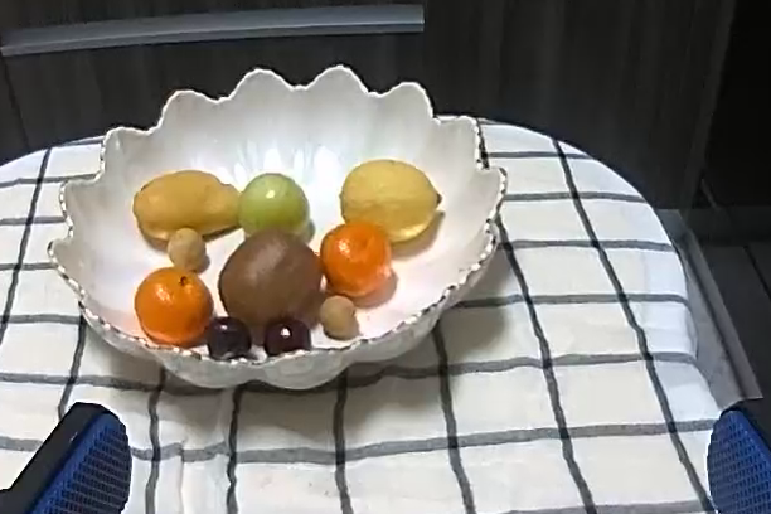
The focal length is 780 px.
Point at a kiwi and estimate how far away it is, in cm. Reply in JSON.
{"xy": [268, 280], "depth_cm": 44.0}
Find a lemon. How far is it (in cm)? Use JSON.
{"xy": [388, 194], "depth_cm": 49.4}
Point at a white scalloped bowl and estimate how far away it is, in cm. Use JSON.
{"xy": [311, 132], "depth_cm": 59.0}
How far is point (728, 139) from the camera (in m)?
0.998
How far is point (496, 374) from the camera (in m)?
0.446
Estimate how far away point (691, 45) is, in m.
1.011
